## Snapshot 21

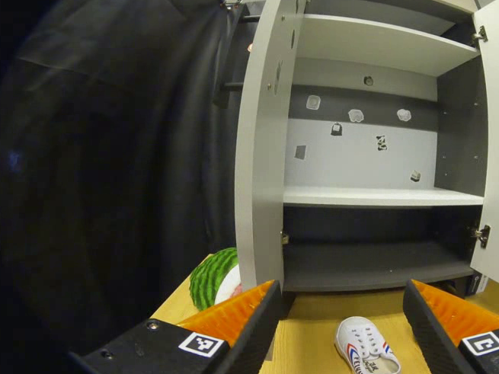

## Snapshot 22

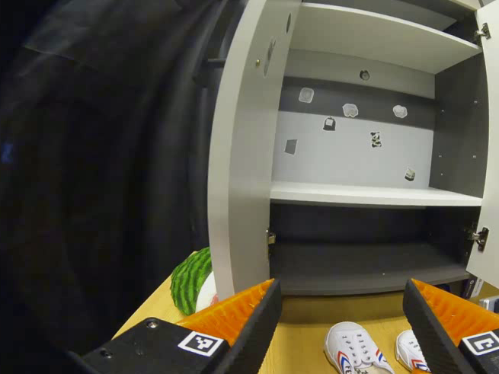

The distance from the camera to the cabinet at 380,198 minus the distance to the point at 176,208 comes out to -514 millimetres.
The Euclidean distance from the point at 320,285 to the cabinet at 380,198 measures 205 millimetres.
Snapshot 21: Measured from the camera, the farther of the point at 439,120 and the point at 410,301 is the point at 439,120.
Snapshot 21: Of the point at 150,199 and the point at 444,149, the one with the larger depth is the point at 150,199.
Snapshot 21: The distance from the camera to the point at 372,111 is 598 millimetres.
